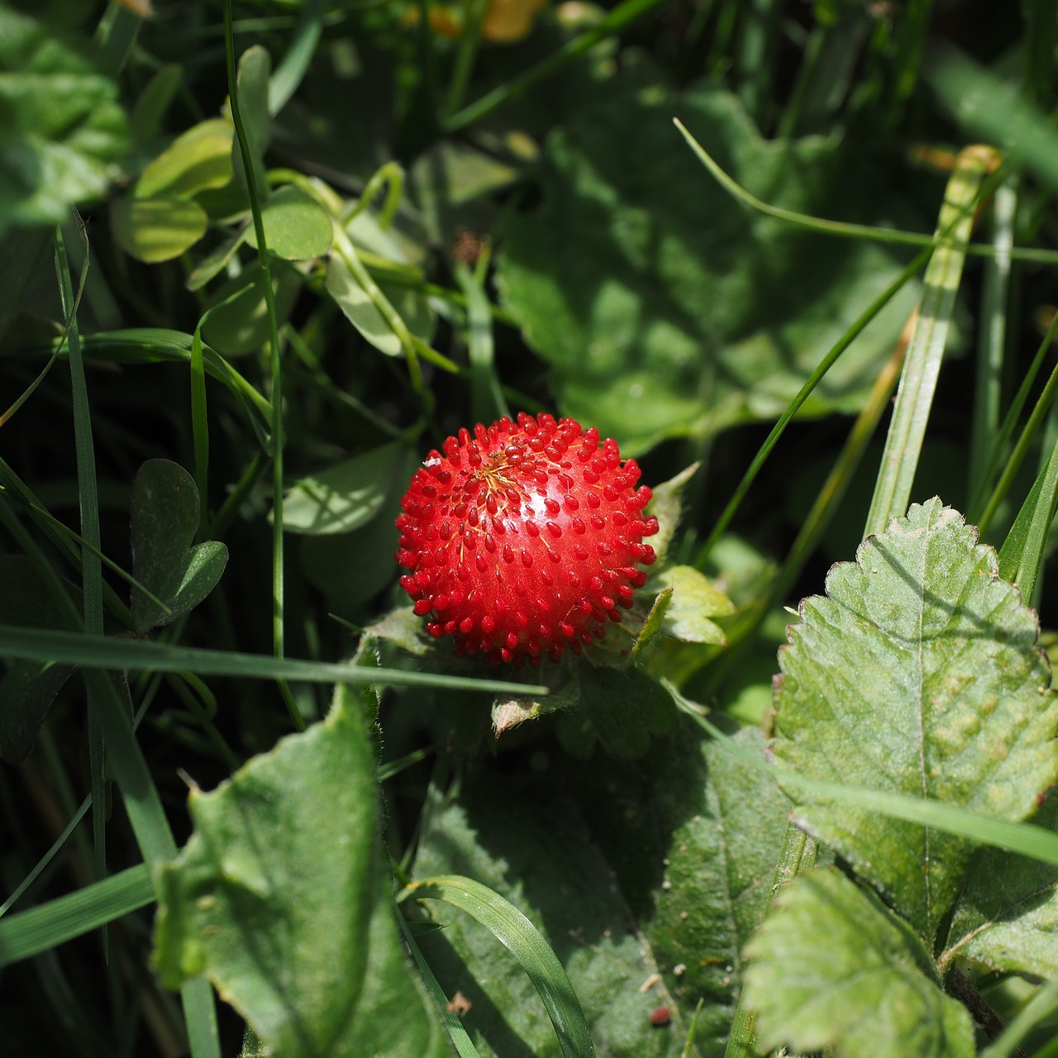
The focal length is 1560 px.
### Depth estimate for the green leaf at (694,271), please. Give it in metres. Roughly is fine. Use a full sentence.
The camera sees the green leaf at (694,271) at a depth of 0.11 metres.

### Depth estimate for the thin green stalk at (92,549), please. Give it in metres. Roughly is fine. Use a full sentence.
The camera sees the thin green stalk at (92,549) at a depth of 0.07 metres.

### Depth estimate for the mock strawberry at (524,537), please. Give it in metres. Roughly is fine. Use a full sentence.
The camera sees the mock strawberry at (524,537) at a depth of 0.08 metres.

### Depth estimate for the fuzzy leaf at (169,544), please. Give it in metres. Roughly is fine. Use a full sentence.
The camera sees the fuzzy leaf at (169,544) at a depth of 0.08 metres.

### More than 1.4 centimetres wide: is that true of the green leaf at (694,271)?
yes

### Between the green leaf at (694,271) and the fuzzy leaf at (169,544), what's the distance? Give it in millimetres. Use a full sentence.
The segment joining the green leaf at (694,271) and the fuzzy leaf at (169,544) has a length of 46 millimetres.

